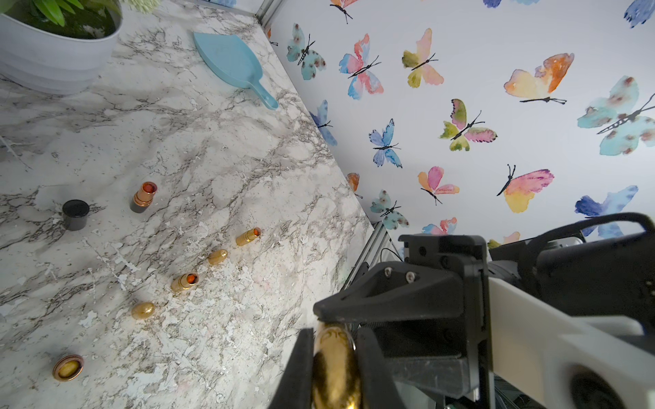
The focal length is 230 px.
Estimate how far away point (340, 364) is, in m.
0.07
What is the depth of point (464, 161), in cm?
64.4
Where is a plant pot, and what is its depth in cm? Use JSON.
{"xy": [62, 63], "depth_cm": 24.9}
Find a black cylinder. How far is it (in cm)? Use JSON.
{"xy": [76, 208], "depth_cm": 24.4}
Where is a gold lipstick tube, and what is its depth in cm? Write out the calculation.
Position in the image: (335, 371)
Endpoints: (313, 365), (357, 365)
Size in the image = 357 - 313 = 44 px
True size ≈ 1.4 cm
Distance from the camera = focal length * true size / size in the image = 230 * 1.4 / 44 = 7.3 cm
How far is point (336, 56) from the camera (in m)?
0.68
